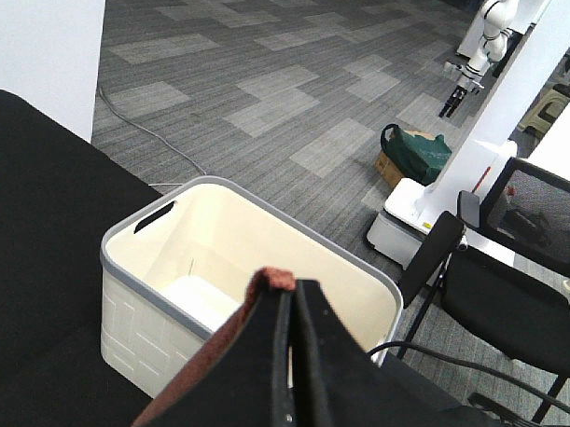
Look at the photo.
**Question:** How far does the point at x=524, y=352 lie from the point of view of this shot (metres)? No need to be exact.
**Answer:** 1.4 meters

**Question:** How far does the grey tiled floor at pixel x=272, y=82 sit from the office chair at pixel x=512, y=272 (metres)? No need to be exact.
**Answer:** 2.4 meters

**Question:** What's the depth to the office chair at pixel x=512, y=272 (metres)? No need to be exact.
**Answer:** 1.7 meters

**Question:** Is the point at x=362, y=99 more remote from the camera than the point at x=123, y=132?
**Answer:** Yes

**Question:** How much extra distance from the camera does the point at x=354, y=32 have compared with the point at x=458, y=226 (metres)? No need to be exact.
**Answer:** 4.0 meters

**Question:** please estimate depth for the grey tiled floor at pixel x=272, y=82
In metres, please. No need to be exact.
**Answer:** 3.6 meters

**Question:** Tell me if the point at x=278, y=126 is farther away than the point at x=399, y=193.
**Answer:** Yes

